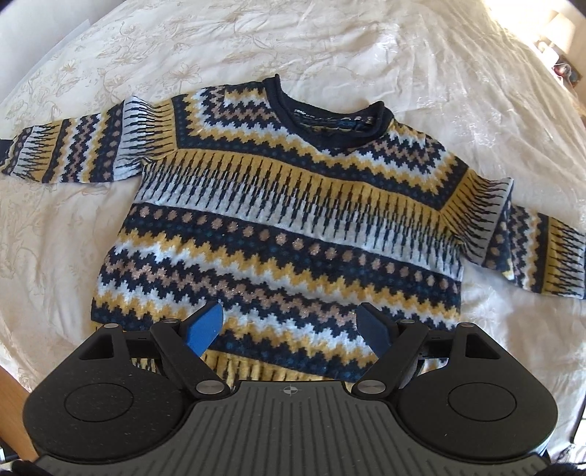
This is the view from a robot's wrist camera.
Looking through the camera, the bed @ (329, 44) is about 0.40 meters away.
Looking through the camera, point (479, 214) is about 0.28 meters away.
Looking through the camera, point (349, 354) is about 0.23 meters away.
